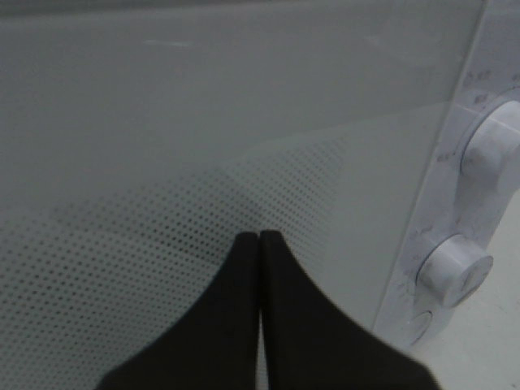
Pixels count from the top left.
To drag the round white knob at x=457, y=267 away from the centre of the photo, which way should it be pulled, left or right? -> right
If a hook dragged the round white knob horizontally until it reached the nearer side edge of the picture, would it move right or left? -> right
